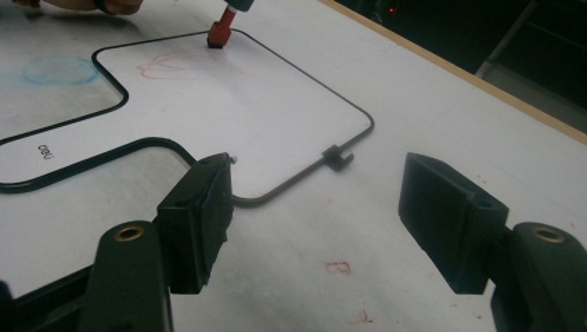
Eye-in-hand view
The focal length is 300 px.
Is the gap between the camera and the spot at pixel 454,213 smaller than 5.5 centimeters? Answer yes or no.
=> No.
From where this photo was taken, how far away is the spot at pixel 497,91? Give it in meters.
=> ~0.44 meters.
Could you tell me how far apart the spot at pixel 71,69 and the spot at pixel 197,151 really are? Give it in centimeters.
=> ~13 centimeters.
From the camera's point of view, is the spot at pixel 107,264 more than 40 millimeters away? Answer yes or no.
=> Yes.
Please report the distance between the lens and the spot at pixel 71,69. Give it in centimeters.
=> ~23 centimeters.
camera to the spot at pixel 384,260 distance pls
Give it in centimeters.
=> ~18 centimeters.
